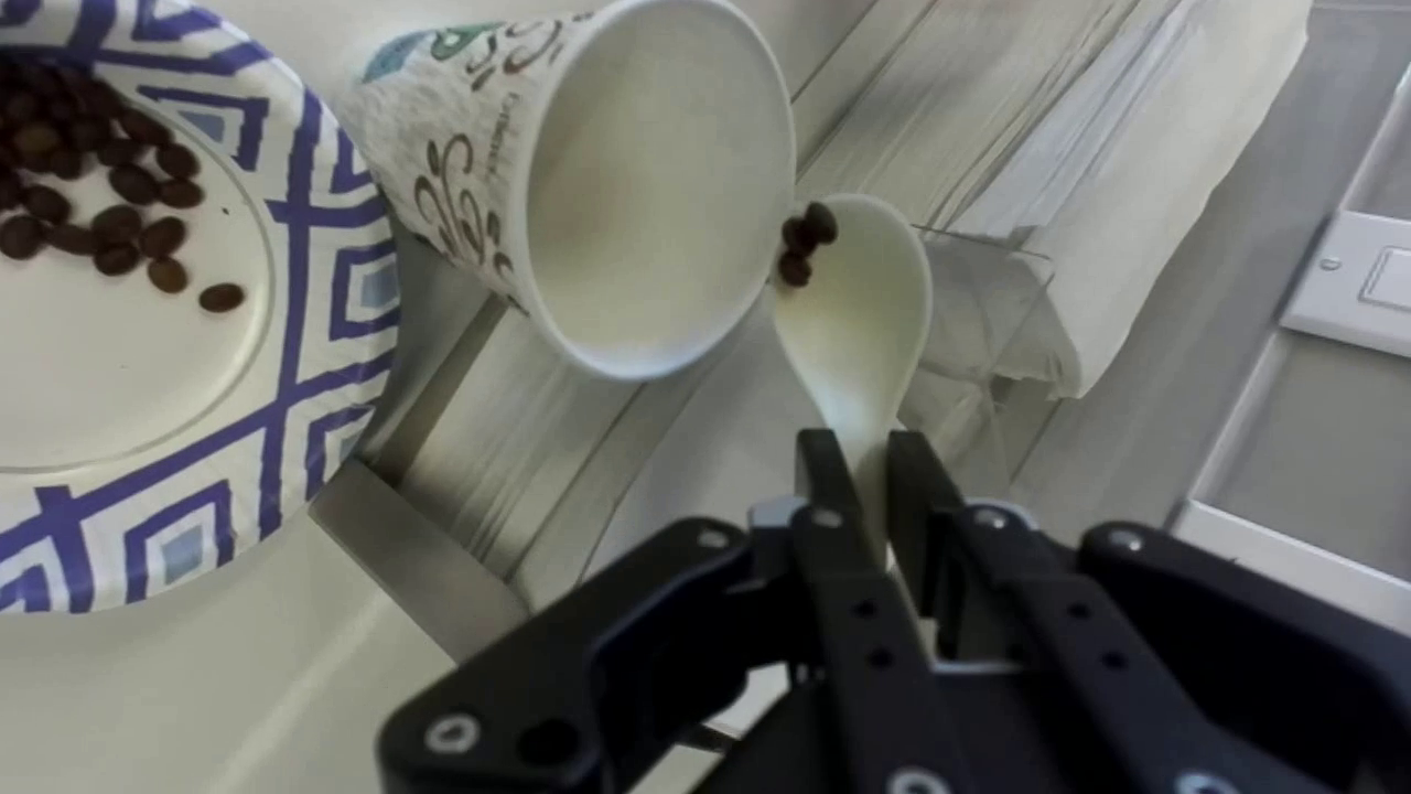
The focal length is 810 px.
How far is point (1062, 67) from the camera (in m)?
0.348
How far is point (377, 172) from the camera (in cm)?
21.5
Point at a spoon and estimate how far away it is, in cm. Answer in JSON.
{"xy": [854, 318], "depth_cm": 19.1}
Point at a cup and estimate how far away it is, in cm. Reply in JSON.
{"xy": [575, 139], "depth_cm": 25.9}
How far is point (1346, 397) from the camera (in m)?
0.338
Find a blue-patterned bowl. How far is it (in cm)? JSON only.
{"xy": [189, 411], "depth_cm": 23.0}
